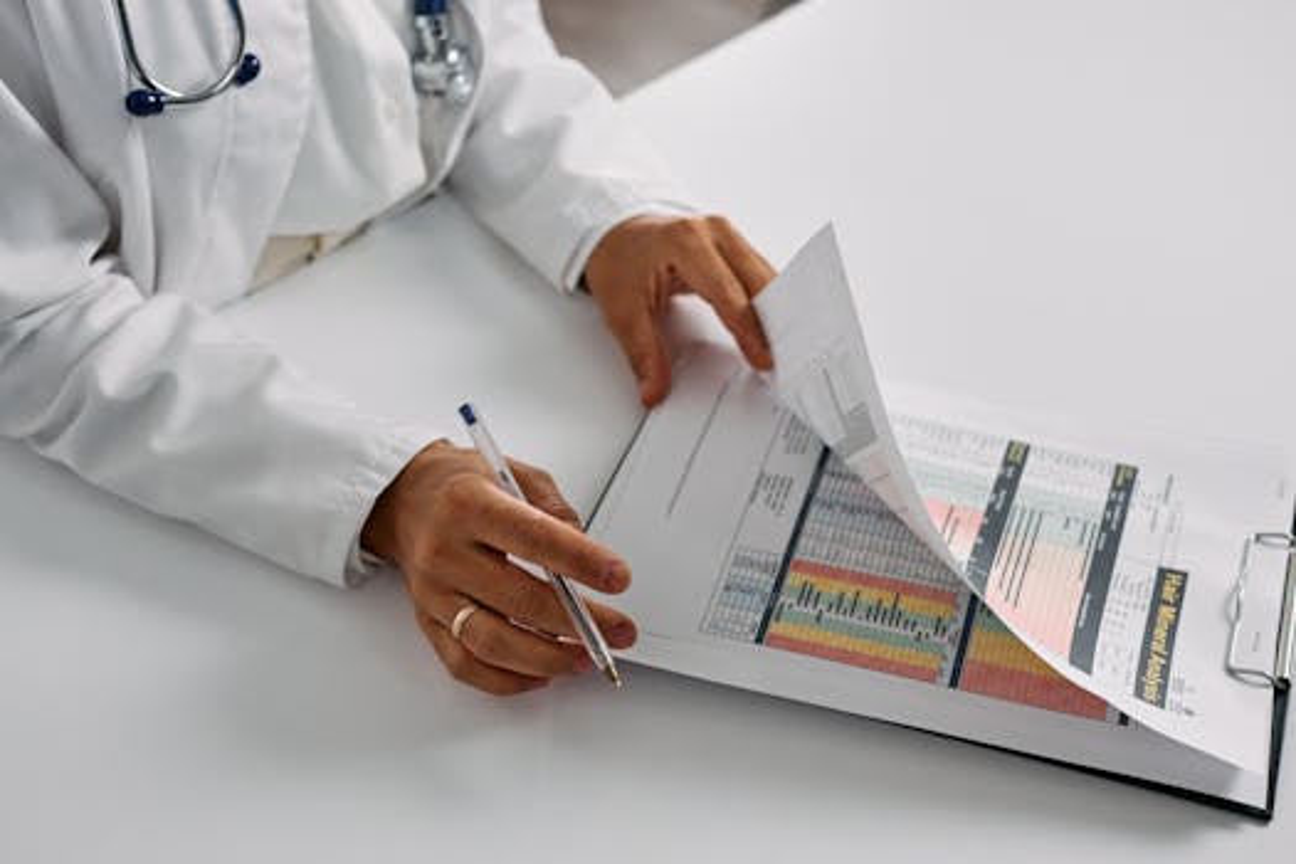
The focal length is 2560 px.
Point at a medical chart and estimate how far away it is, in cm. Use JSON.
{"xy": [939, 536], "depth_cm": 103.7}
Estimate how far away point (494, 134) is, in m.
1.296
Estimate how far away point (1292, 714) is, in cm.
102.4
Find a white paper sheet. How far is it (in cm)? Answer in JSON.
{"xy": [1047, 524], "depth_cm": 107.9}
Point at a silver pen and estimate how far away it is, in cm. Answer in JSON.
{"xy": [554, 578], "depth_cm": 103.9}
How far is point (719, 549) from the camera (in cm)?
108.4
